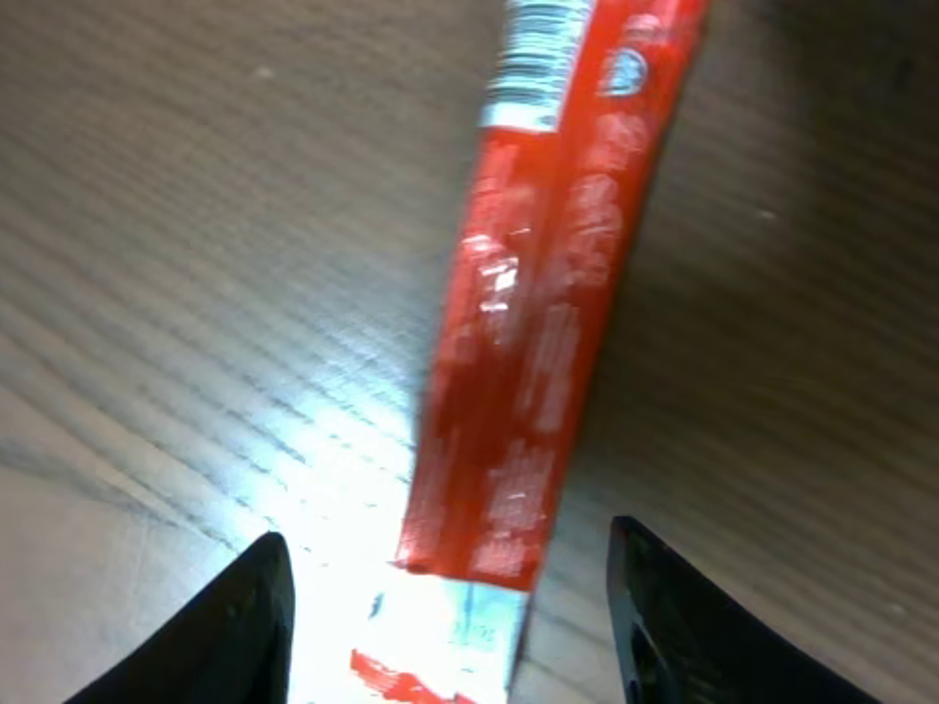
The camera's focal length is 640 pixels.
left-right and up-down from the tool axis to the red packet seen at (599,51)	right 2.7 cm and up 7.3 cm
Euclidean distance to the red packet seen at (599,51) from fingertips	8.9 cm
